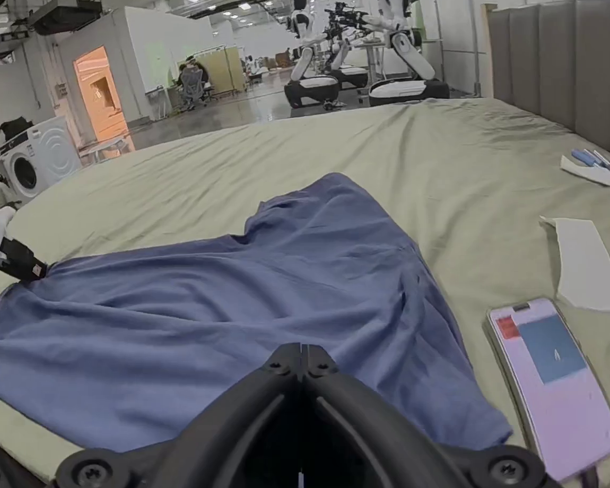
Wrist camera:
Compute the depth of the spot at pixel (120, 439) in camera coordinates. Reply in plain English.
Answer:
I'd estimate 0.169 meters.
Is the spot at pixel (272, 36) nearer the camera than the spot at pixel (454, 154), or is it the reverse? Reply in plain English.
Answer:
Closer: the spot at pixel (454, 154)
Compute the depth of the spot at pixel (110, 127) in camera coordinates. Reply in plain English.
Answer:
I'd estimate 6.563 meters.
The spot at pixel (110, 127) is how far from the spot at pixel (538, 118)? Reply in plain English.
Answer:
Straight line: 8.767 meters.
